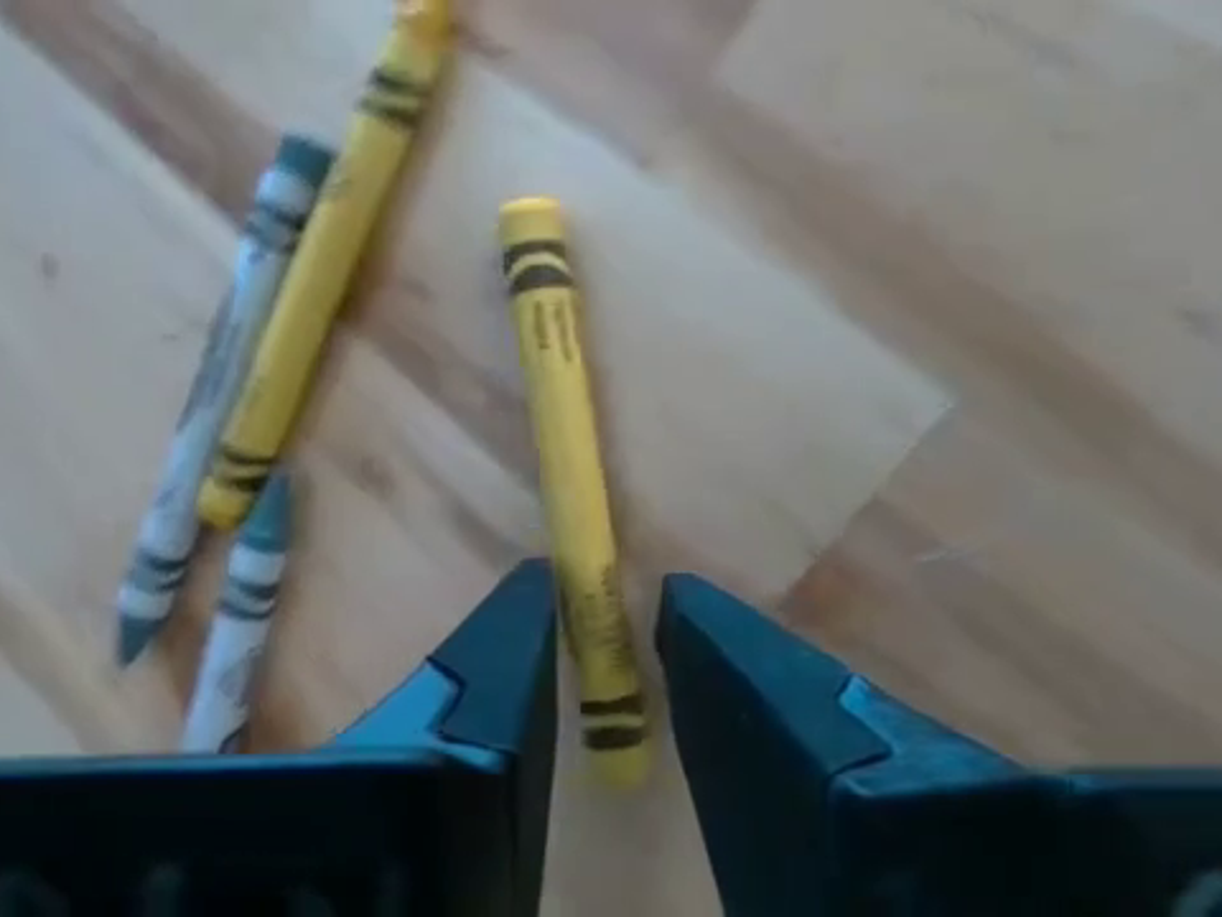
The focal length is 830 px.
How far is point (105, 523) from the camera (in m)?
0.136
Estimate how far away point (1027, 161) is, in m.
0.089
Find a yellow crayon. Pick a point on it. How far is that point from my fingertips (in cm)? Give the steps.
Where the fingertips would meet: pixel (635, 601), depth ≈ 10.9 cm
Yellow crayon: pixel (566, 436), depth ≈ 10.5 cm
Forward = object depth − fingertip depth = 10.5 − 10.9 = -0.4 cm
Right of the fingertips ≈ -0.9 cm
Down from the fingertips ≈ -2.2 cm
Straight-line distance = √(forward² + right² + down²) = √((-0.4)² + (-0.9)² + (-2.2)²) = 2.4 cm
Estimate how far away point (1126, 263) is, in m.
0.087
